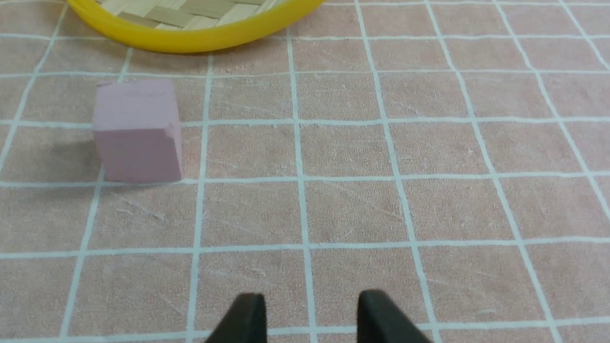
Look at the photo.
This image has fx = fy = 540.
Which has the lower depth value, the spot at (431, 26) or the cube @ (136, 131)? the cube @ (136, 131)
How far away does the lid @ (202, 2) sit from the point where this was shot (millimetres)? A rough figure will do. approx. 348 mm
Compared with the spot at (27, 184), is the spot at (464, 109) farther from the camera? yes
